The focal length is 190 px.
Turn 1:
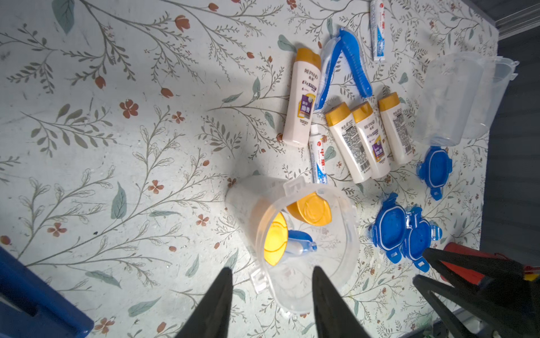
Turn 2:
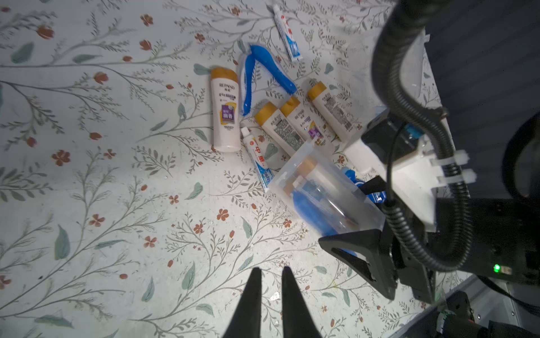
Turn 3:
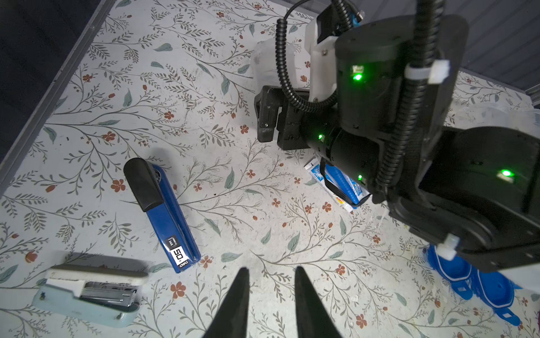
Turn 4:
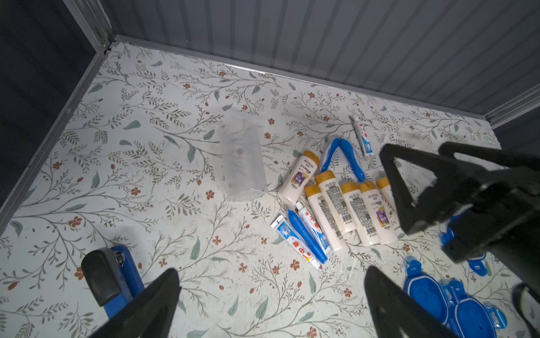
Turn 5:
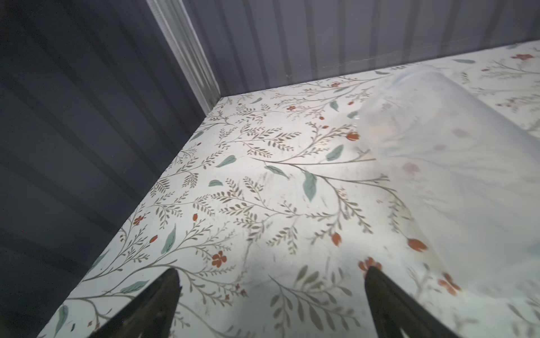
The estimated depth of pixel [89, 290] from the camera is 19cm.
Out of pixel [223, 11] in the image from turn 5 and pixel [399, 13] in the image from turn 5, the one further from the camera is pixel [223, 11] in the image from turn 5.
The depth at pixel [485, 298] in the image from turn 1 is 19cm.
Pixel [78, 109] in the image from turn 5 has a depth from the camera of 27cm.
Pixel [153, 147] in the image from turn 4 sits 37cm from the camera.
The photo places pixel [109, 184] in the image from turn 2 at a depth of 23cm.
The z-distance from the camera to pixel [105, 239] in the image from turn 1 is 19cm.
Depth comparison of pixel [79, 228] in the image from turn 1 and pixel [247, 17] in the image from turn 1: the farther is pixel [247, 17] in the image from turn 1.
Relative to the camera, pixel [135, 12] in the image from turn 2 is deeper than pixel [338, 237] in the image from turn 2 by 8cm.
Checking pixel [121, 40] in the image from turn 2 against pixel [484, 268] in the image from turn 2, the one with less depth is pixel [484, 268] in the image from turn 2.
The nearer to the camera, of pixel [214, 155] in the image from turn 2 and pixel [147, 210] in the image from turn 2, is pixel [147, 210] in the image from turn 2.
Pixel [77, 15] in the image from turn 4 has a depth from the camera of 41cm.
